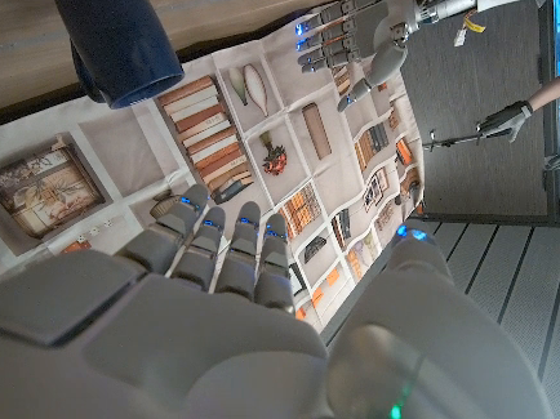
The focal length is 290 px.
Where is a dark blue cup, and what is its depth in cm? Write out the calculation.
Position in the image: (128, 67)
Edges: (73, 52), (159, 20)
Apparent size = sqrt((159 - 73)^2 + (52 - 20)^2) = 92 px
Physical size ≈ 8.5 cm
Distance from the camera = focal length * physical size / apparent size = 290 * 8.5 / 92 = 26.8 cm
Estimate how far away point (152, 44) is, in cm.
26.3
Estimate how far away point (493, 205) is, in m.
2.139
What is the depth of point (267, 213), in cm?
79.6
